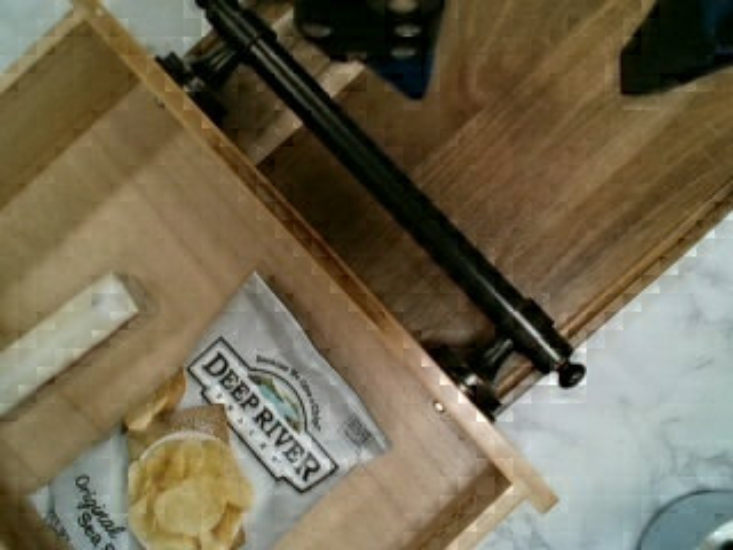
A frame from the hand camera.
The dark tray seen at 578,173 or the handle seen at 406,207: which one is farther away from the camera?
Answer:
the dark tray
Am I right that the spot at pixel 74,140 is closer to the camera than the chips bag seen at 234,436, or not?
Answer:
no
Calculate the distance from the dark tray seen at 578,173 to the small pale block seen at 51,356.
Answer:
13.2 inches
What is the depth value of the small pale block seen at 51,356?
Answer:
16.4 inches
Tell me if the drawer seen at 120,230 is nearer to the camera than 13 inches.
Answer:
no
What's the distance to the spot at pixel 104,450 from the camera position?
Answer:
16.3 inches
